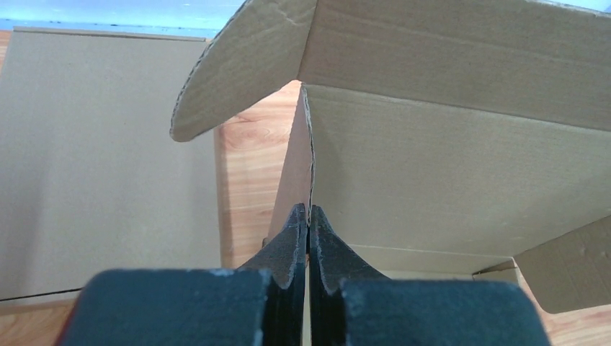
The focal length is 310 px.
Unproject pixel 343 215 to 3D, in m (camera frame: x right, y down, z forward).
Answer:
(0.023, 0.028, 0.223)

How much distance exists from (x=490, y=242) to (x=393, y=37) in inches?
9.02

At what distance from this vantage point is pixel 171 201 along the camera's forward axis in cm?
26.8

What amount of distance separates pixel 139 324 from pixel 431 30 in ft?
0.407

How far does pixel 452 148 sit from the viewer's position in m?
0.168

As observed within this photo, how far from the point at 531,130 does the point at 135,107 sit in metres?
0.317

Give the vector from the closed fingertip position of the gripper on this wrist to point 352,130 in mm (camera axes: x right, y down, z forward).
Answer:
(22, -40, 6)

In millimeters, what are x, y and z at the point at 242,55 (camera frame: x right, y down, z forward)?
(-23, -40, 103)

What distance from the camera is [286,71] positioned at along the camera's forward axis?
12.2cm

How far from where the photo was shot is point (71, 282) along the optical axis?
227 mm

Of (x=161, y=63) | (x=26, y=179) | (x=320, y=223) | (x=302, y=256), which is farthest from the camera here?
(x=161, y=63)

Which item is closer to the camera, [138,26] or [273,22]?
[273,22]

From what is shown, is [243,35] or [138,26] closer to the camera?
[243,35]

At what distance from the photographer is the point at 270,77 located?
0.390 ft

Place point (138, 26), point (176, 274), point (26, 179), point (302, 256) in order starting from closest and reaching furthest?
point (176, 274)
point (302, 256)
point (26, 179)
point (138, 26)

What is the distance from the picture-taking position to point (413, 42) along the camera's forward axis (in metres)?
0.118

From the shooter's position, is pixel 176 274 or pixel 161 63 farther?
pixel 161 63

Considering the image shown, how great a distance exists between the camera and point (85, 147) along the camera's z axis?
270 millimetres

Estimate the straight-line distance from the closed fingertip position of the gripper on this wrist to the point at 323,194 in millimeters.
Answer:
51

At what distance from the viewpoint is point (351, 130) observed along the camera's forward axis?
15.5 centimetres

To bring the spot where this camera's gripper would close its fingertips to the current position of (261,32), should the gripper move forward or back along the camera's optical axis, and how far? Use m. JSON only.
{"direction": "back", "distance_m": 0.049}

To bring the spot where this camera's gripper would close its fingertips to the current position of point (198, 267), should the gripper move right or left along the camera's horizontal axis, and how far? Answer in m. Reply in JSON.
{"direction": "left", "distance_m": 0.090}

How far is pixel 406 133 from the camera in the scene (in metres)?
0.158

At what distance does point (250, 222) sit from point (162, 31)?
0.303 meters

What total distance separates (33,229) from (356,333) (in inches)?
11.78

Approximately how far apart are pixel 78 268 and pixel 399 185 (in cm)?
24.2

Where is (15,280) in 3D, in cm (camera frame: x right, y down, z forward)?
(-21.1, 7.4, 22.1)
